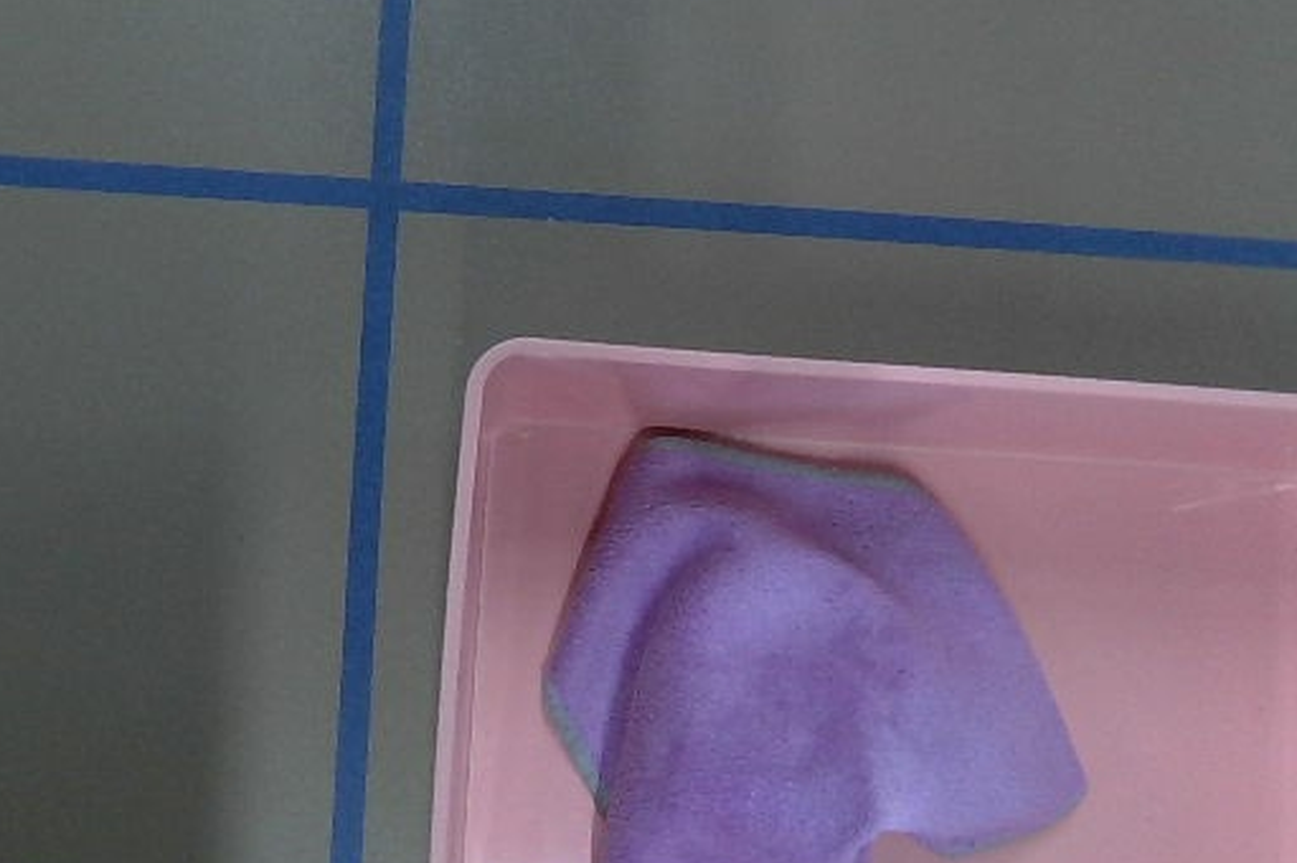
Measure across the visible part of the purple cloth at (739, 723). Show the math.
Actual size ≈ 15.3 cm
Endpoints: (600, 842), (961, 534)
Apparent size = sqrt((961 - 600)^2 + (842 - 534)^2) = 475 px
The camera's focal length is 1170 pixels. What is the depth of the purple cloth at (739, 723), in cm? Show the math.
Distance = focal length * actual size / apparent size = 1170 * 15.3 / 475 = 37.7 cm
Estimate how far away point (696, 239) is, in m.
0.40
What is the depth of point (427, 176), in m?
0.40
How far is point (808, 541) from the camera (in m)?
0.37
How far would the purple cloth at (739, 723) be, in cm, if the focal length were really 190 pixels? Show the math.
Distance = focal length * actual size / apparent size = 190 * 15.3 / 475 = 6.1 cm
